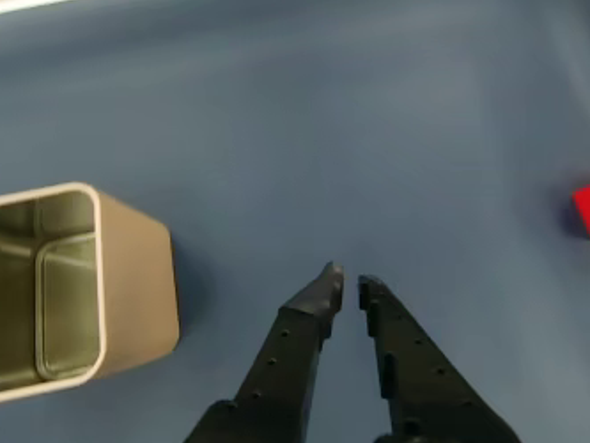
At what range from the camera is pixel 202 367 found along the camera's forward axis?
8.86 inches

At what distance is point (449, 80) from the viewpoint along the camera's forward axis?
246mm

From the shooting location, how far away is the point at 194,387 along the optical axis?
0.224 metres

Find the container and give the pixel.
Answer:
(32, 293)

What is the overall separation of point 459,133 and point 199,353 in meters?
0.182

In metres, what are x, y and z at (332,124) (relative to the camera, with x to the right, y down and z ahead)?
(0.022, -0.056, 0.245)

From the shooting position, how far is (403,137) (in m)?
0.241

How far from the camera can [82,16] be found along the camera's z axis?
0.852 ft

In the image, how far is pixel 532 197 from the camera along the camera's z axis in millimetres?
230

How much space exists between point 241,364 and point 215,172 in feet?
0.328

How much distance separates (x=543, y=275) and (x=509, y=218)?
0.108 feet

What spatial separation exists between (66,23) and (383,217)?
0.715ft

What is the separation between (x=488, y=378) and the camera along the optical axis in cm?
21.4

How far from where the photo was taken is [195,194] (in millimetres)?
242

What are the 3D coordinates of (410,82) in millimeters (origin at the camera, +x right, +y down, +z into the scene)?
(68, -82, 247)
